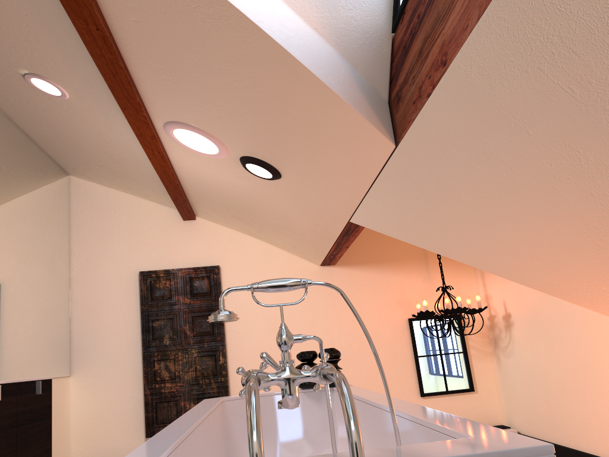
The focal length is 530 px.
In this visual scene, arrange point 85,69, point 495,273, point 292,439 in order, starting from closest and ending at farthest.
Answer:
point 495,273 → point 85,69 → point 292,439

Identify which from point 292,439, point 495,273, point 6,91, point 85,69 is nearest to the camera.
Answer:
point 495,273

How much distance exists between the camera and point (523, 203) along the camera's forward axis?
1.60m

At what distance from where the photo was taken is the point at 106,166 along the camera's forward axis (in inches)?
153

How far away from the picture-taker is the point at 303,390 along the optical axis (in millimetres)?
2880

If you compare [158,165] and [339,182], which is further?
[158,165]

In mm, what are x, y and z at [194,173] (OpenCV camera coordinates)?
(-696, -480, 3324)

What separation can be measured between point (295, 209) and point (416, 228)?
3.50 feet

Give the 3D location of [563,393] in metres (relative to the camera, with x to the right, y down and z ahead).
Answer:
(1.68, 0.94, 3.42)

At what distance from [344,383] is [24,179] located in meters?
3.37

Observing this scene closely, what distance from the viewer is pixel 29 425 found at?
8.22 feet

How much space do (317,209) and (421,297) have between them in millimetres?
1819

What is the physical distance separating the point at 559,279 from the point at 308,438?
159 centimetres

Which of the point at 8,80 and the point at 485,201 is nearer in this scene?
the point at 485,201

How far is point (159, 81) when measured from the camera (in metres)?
2.24

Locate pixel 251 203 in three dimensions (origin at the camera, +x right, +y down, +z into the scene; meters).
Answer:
(-0.35, -0.31, 3.51)

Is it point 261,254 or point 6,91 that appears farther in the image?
point 261,254

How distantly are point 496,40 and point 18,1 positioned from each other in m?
1.77

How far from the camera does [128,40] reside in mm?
2003

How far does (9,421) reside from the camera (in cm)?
232

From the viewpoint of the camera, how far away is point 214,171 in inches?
123

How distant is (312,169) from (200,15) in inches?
38.4

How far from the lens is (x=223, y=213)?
4080 mm
